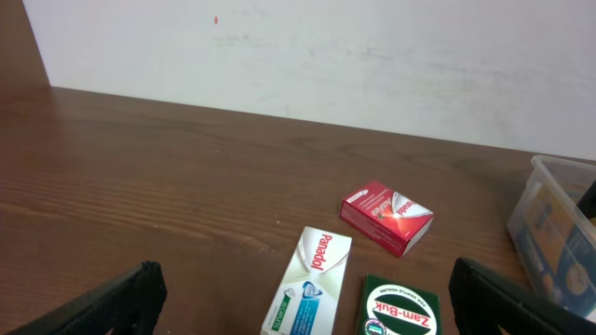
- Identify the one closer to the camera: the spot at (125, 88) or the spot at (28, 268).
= spot at (28, 268)
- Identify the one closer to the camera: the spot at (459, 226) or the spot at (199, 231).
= spot at (199, 231)
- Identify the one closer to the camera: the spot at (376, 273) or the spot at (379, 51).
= spot at (376, 273)
